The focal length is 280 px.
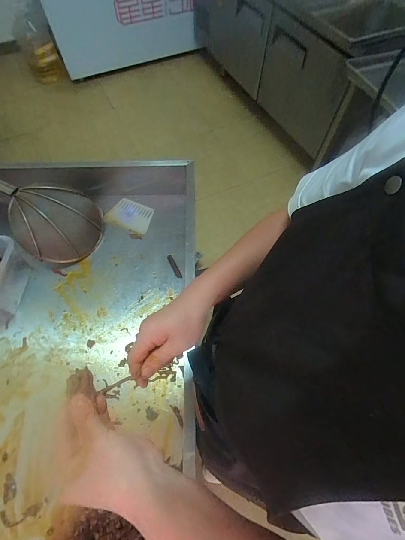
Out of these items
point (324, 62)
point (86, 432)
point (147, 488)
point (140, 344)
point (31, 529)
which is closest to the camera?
point (147, 488)

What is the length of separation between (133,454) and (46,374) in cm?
61.6

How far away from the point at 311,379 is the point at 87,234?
855 millimetres

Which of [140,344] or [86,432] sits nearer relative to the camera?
[86,432]

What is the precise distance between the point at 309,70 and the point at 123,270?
1068mm

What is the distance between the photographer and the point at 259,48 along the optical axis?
103.8 cm

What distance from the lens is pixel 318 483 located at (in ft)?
0.629

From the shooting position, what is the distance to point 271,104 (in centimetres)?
132.9

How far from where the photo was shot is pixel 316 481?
0.633ft

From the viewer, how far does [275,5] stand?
3.276 ft

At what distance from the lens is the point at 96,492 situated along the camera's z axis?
25.5 centimetres

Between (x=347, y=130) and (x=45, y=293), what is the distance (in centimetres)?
127.1

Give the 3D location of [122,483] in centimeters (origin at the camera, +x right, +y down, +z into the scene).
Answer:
(-7.3, 19.3, 25.5)

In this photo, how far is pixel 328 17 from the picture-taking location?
0.994m

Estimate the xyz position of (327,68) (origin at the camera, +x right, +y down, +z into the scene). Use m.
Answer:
(0.512, -0.822, 1.152)

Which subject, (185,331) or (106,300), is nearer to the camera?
(185,331)

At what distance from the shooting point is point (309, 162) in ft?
5.116

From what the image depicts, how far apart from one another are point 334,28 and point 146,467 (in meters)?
1.421

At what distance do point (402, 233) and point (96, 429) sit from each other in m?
0.323

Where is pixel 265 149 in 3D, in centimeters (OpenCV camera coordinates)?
(35.1, -67.5, 157.3)

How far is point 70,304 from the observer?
0.859 meters

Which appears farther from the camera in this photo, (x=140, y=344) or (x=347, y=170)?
(x=140, y=344)

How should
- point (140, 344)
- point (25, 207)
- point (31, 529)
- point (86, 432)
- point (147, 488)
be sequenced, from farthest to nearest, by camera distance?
point (25, 207)
point (31, 529)
point (140, 344)
point (86, 432)
point (147, 488)
